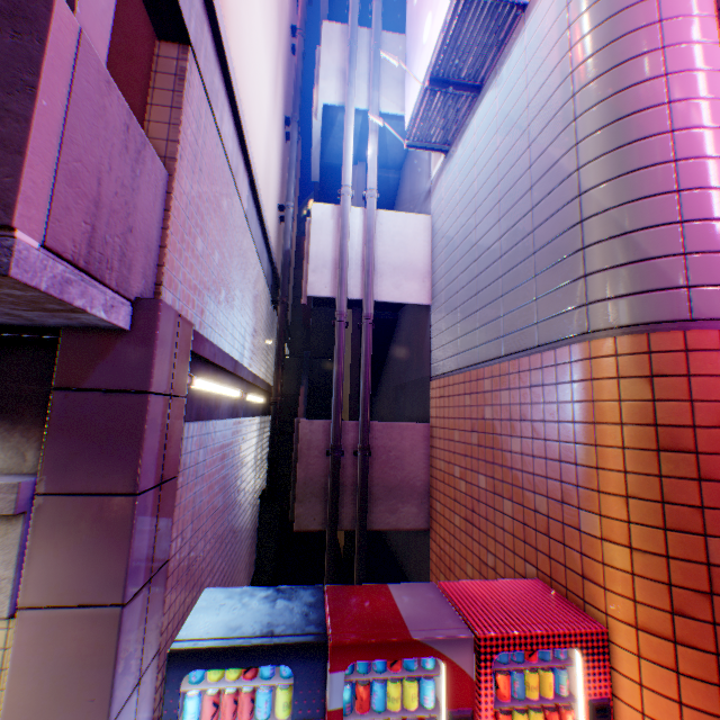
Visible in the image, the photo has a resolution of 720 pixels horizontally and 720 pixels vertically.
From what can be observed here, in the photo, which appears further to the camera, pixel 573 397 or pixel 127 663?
pixel 573 397

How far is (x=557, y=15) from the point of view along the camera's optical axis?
13.1 feet

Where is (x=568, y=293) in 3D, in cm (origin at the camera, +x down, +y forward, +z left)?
(-67, 359, -208)

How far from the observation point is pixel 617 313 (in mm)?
3135

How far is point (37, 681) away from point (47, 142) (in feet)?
8.68

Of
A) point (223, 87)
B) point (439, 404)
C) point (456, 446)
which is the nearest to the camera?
point (223, 87)

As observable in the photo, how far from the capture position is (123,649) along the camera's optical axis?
1993mm

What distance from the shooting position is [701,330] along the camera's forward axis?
281cm

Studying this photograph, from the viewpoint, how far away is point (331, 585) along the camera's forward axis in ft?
11.4

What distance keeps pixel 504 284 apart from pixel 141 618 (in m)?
4.92

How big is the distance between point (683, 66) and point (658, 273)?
6.16ft

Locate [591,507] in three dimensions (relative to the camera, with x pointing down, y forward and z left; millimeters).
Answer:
(1304, 3174, -2038)

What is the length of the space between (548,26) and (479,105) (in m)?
1.77

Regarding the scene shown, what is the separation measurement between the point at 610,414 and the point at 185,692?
159 inches

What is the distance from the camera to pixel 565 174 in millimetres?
3732

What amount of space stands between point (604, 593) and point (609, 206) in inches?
133

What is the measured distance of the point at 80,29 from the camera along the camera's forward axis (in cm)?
162

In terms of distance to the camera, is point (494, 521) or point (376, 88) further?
point (376, 88)

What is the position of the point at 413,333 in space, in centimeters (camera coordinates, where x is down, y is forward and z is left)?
(-66, 902, -134)

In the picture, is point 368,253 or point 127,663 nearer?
point 127,663

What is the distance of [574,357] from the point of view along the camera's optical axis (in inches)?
136

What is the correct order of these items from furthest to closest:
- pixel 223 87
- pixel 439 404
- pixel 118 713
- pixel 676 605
pixel 439 404, pixel 223 87, pixel 676 605, pixel 118 713

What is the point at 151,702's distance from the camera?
2.43m
